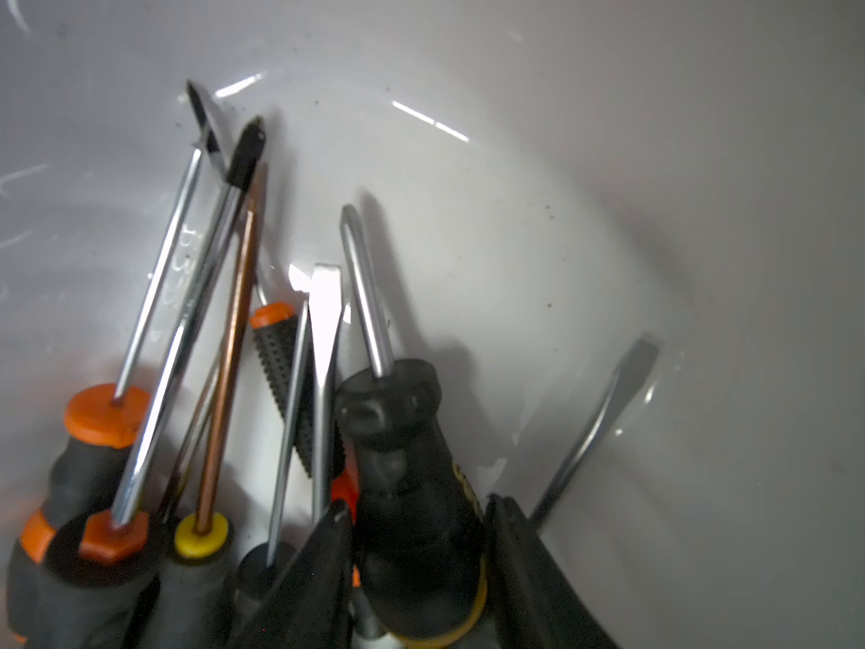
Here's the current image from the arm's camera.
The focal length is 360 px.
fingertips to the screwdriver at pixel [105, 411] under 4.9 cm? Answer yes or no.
no
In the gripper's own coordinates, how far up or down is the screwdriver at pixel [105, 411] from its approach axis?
2.8 cm up
